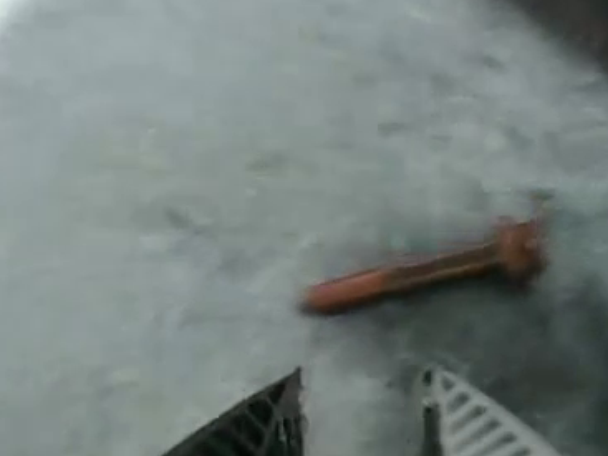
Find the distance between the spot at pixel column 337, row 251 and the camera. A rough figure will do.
Approx. 10 inches.
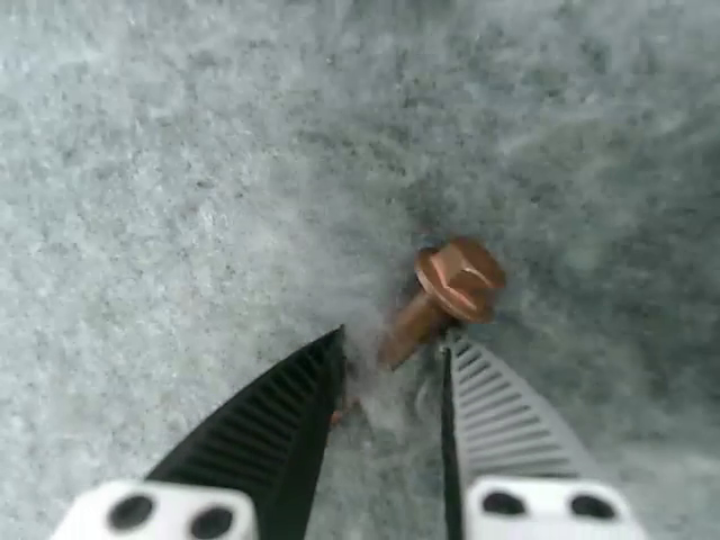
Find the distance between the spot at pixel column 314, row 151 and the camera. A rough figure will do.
Approx. 4 inches.
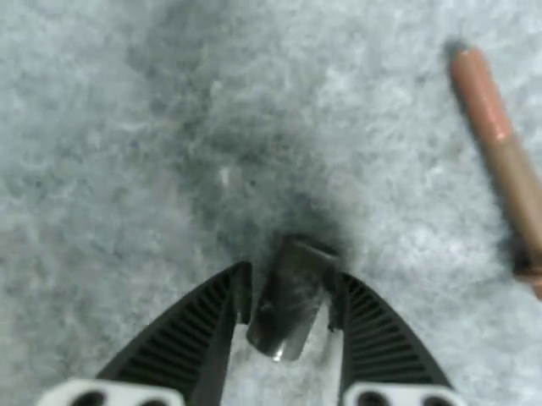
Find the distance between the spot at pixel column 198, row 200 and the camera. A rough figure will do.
Approx. 5 inches.
